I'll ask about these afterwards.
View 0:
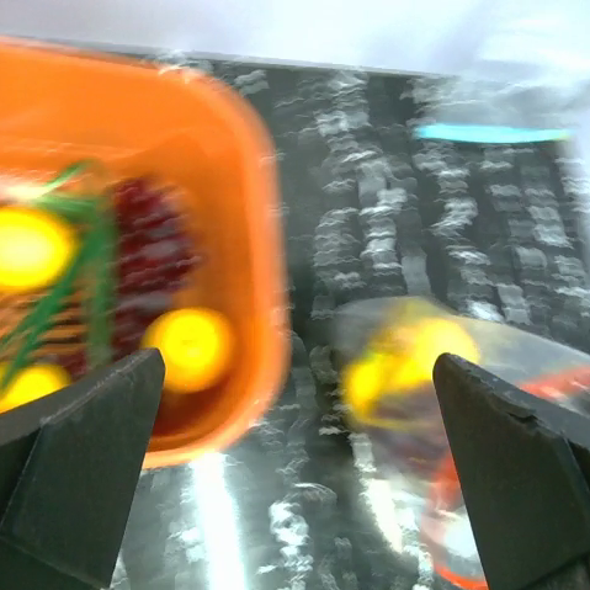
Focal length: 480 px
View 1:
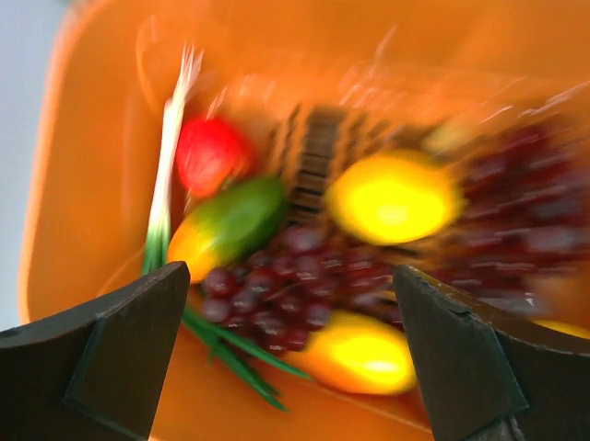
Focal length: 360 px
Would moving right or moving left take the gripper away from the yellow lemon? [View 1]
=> left
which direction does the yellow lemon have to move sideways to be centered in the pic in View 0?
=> right
